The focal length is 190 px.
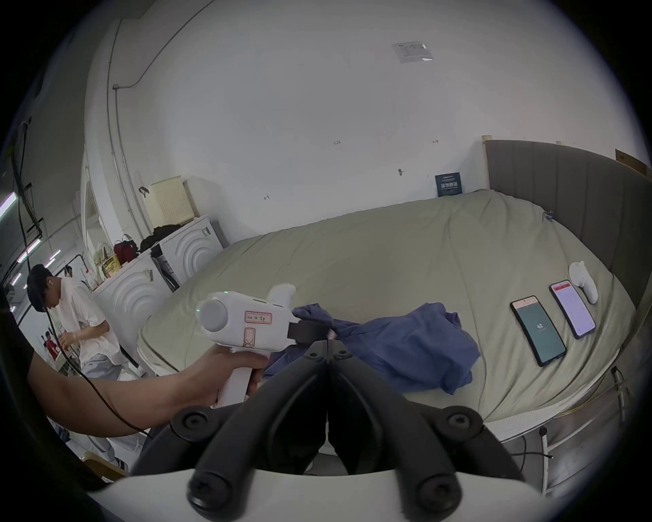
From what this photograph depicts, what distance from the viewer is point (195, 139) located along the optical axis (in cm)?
125.5

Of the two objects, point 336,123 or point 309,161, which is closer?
point 336,123

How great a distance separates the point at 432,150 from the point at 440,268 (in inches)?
36.27

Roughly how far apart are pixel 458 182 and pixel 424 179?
0.785 ft

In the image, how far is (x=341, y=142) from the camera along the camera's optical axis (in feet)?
3.531

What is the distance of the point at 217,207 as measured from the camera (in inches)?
61.79

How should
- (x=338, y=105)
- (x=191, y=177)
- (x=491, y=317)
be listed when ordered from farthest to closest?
(x=191, y=177) → (x=338, y=105) → (x=491, y=317)

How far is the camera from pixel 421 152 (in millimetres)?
976

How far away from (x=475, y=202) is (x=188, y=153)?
2.244m

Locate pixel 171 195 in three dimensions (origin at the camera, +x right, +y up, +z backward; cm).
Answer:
(-139.6, 59.5, -131.8)

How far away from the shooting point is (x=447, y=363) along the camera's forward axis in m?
0.202

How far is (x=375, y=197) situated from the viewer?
1.203m

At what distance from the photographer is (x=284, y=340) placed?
10.27 inches

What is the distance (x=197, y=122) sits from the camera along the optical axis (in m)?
1.158

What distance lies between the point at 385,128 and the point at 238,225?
4.593ft

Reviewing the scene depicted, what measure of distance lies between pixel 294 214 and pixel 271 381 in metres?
1.426

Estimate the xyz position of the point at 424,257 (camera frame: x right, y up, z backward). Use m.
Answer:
(0.297, 0.012, -0.534)

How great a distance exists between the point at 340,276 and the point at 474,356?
1.458 ft

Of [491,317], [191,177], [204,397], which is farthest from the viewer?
[191,177]

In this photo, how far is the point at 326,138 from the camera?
3.544ft

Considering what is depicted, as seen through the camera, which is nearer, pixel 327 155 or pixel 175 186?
pixel 327 155

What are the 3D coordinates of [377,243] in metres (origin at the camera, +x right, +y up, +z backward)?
(0.193, 0.065, -0.703)
